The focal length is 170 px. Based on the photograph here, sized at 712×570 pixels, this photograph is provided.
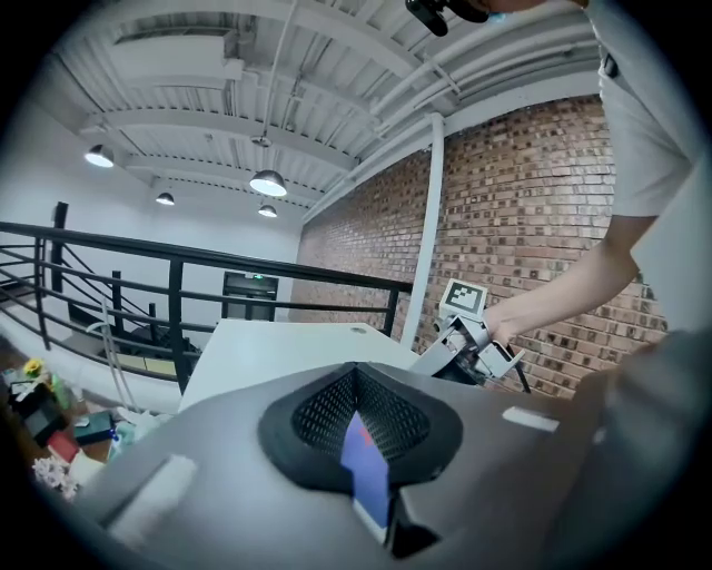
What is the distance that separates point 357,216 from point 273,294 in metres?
4.865

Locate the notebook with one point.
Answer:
(366, 467)

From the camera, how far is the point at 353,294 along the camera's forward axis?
2.172 metres

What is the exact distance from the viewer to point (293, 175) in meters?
3.483

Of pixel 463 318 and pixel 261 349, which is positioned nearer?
pixel 463 318

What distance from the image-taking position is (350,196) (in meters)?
2.677

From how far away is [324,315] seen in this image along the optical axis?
286.7cm

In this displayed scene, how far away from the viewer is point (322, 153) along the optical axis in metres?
2.274

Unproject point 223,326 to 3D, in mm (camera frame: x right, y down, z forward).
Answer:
(-411, 136, 432)

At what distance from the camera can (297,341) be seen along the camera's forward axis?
0.480 m

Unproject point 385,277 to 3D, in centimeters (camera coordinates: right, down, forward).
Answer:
(29.9, -5.2, 168.7)

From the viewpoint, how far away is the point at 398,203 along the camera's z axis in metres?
1.636

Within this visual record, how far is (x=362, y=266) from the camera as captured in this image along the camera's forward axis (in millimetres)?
2084

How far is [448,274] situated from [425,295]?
0.243 m

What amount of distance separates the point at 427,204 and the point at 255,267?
118.9 cm

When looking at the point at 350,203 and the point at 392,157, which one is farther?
the point at 350,203

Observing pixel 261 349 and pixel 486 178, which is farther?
pixel 486 178

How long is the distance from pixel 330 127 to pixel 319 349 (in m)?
2.852
